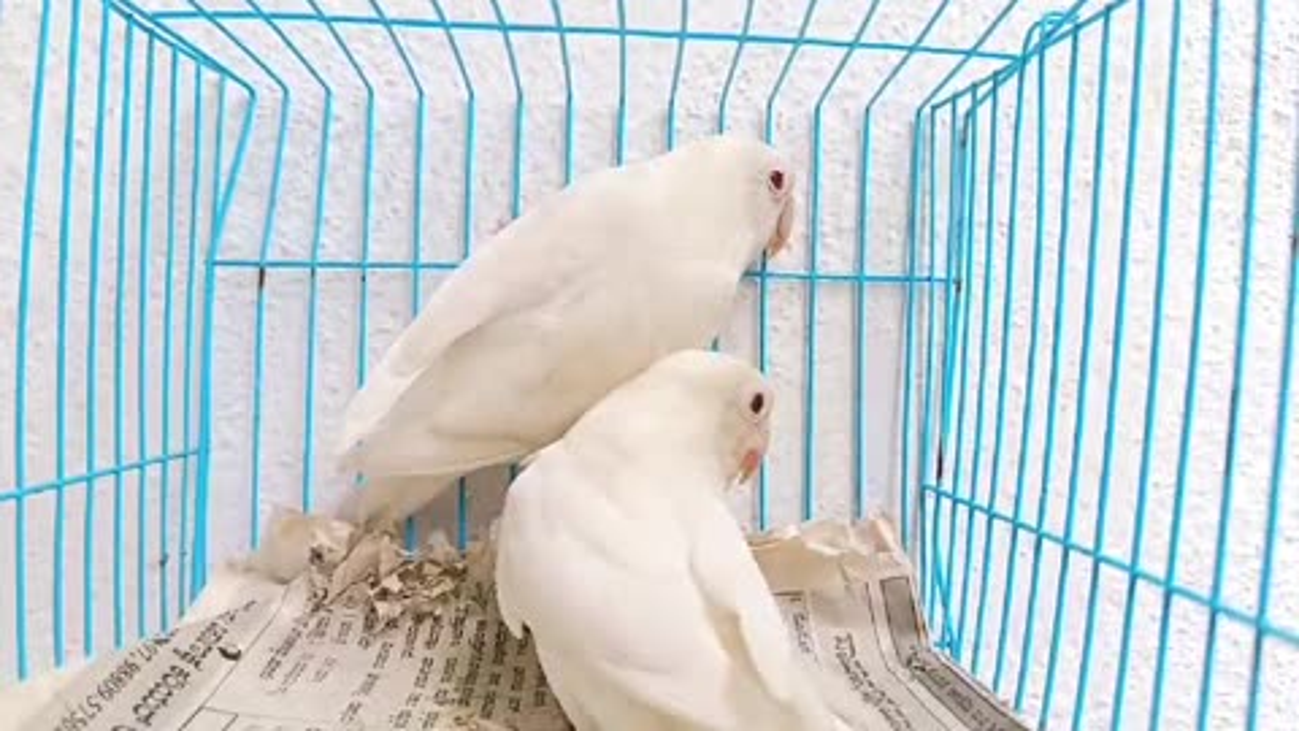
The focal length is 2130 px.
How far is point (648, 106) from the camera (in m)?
0.596
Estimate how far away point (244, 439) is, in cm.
58.7
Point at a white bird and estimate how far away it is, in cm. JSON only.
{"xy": [561, 315], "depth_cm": 52.6}
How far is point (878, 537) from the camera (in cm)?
55.5
